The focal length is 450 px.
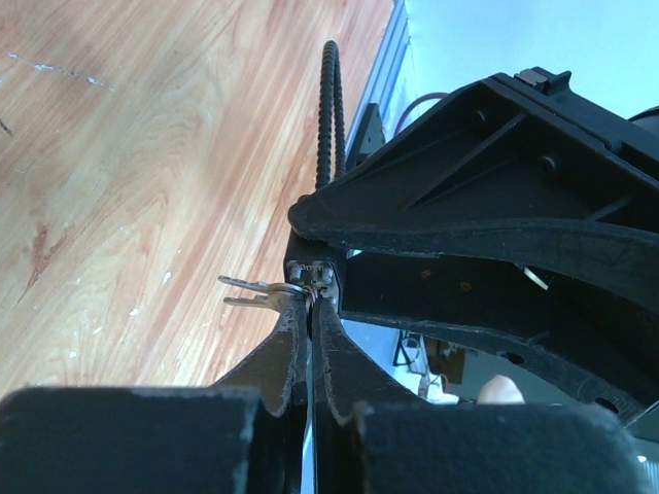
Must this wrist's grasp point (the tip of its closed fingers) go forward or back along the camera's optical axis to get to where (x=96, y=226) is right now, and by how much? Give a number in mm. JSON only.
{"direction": "forward", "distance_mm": 37}

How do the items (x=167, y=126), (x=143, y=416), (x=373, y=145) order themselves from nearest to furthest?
(x=143, y=416)
(x=167, y=126)
(x=373, y=145)

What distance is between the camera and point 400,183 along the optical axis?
0.14 metres

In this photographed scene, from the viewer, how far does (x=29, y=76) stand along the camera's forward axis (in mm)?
153

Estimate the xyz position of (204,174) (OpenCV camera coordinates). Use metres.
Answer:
(-0.071, -0.041, 0.250)

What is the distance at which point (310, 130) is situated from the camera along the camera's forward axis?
37.6cm

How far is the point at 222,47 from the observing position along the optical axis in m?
0.25

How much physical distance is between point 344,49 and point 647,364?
0.37 metres

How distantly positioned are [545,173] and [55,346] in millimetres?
188

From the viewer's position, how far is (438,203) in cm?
13.8

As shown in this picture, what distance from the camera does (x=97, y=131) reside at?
18.1 cm

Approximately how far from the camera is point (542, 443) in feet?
0.11

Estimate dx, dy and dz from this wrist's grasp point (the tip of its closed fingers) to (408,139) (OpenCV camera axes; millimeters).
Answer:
(33, -55, 1)

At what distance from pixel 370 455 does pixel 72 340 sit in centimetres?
18.5

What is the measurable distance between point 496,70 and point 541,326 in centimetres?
62.1

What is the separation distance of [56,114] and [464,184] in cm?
15.0

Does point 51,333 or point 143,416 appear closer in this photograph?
point 143,416

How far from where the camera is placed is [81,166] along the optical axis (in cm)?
17.6

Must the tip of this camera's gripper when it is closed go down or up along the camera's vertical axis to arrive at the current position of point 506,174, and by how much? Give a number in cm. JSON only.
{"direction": "up", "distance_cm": 4.1}

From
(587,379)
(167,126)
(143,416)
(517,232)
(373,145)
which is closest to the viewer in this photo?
(143,416)

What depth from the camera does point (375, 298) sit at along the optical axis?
0.17 m

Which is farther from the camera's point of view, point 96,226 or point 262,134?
point 262,134

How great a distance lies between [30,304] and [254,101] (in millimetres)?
186

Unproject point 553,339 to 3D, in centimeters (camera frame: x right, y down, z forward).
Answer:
(7.7, 3.2, 15.4)

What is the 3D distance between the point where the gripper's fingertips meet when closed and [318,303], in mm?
19

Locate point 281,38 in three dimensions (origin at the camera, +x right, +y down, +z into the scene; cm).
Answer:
(-3.4, -14.8, 31.6)

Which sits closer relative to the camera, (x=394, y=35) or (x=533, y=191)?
(x=533, y=191)
